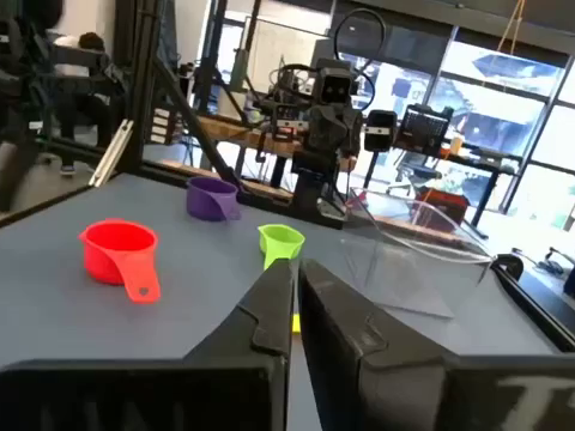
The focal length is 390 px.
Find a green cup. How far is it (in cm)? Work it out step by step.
Position in the image: (283, 240)
Edge pixels: (260, 247), (302, 244)
Span in the image = sqrt((302 - 260)**2 + (247 - 244)**2) = 42 px
True span ~ 6.2 cm
Distance = focal length * true span / span in the image = 390 * 6.2 / 42 = 57.6 cm
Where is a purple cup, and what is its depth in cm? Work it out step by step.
Position in the image: (211, 195)
Edge pixels: (187, 199), (236, 199)
Span in the image = 236 - 187 = 49 px
True span ~ 8.3 cm
Distance = focal length * true span / span in the image = 390 * 8.3 / 49 = 66.1 cm
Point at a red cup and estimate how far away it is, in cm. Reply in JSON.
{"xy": [120, 241], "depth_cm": 46.3}
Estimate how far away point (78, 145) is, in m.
0.810
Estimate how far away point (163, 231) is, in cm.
57.8
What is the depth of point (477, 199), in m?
4.179
